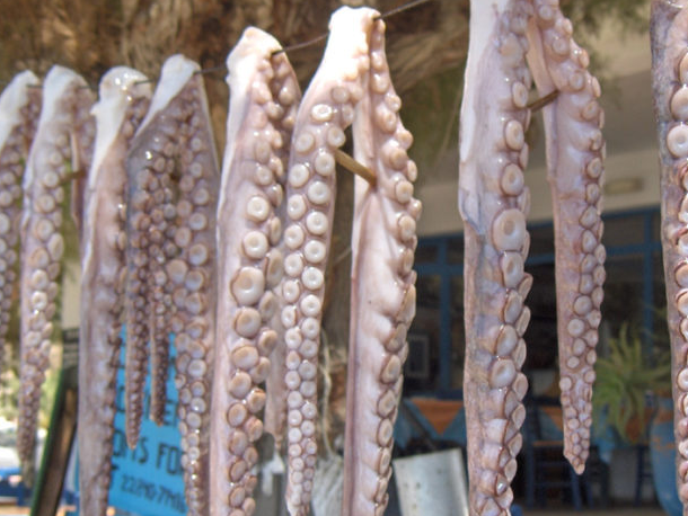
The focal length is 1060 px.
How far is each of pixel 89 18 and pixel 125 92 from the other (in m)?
1.12

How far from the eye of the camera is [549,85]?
187 centimetres

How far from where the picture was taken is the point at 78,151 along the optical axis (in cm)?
278

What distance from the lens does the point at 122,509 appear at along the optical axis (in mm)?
3676

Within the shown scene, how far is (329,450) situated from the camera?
11.0 ft

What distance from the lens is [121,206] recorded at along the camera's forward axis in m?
2.43

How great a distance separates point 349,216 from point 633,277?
21.5 feet

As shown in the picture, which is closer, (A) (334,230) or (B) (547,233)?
(A) (334,230)

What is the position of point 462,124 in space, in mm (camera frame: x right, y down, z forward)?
(189, -212, 1684)

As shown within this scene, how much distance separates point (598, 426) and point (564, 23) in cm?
577

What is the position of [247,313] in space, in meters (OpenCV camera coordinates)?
(-0.17, 0.10, 1.92)

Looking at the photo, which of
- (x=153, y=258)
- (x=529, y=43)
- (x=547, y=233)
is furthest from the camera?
(x=547, y=233)

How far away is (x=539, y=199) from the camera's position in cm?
953

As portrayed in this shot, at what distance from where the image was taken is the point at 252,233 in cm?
195

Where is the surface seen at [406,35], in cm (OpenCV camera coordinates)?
(20, -70, 335)

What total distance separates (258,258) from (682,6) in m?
0.88

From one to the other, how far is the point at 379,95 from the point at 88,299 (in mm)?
846

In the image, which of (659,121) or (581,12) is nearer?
(659,121)

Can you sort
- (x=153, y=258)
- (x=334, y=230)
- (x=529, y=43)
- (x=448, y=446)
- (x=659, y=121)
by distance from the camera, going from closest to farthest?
(x=659, y=121), (x=529, y=43), (x=153, y=258), (x=334, y=230), (x=448, y=446)

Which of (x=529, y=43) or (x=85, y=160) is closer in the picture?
(x=529, y=43)

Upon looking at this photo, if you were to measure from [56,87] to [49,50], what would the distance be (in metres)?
0.98

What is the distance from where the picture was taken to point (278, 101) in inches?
85.0

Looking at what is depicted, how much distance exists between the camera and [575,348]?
1780 mm
